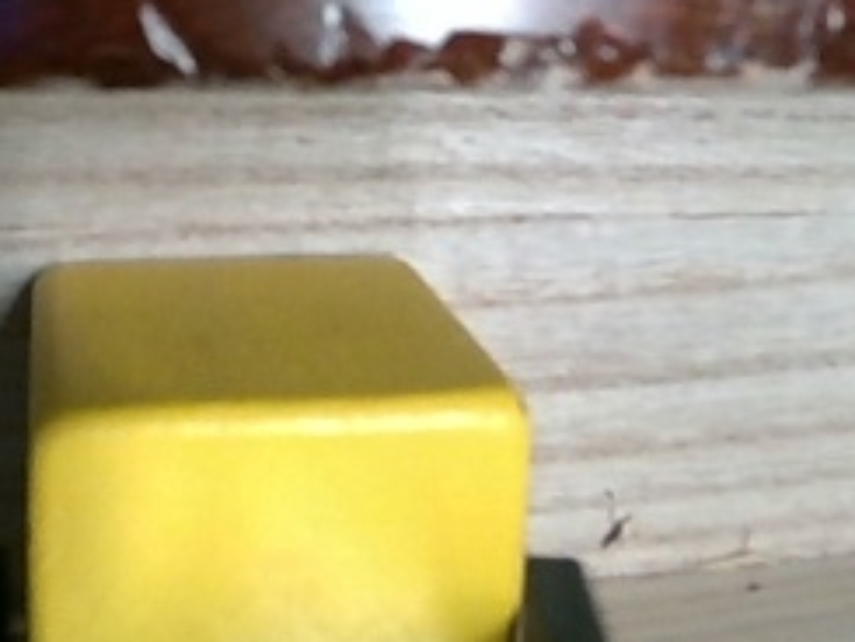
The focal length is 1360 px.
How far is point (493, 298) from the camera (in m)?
0.187
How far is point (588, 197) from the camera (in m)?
0.188
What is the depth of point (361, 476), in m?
0.133
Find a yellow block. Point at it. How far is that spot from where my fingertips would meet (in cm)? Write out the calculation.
Where the fingertips would meet: at (272, 626), depth ≈ 16.4 cm
Yellow block: at (263, 549), depth ≈ 13.2 cm
Ahead = object depth - fingertip depth = 13.2 - 16.4 = -3.2 cm
Right of the fingertips ≈ 0.1 cm
Down from the fingertips ≈ -1.9 cm
Straight-line distance = sqrt(ahead^2 + right^2 + down^2) = sqrt((-3.2)^2 + 0.1^2 + (-1.9)^2) = 3.7 cm
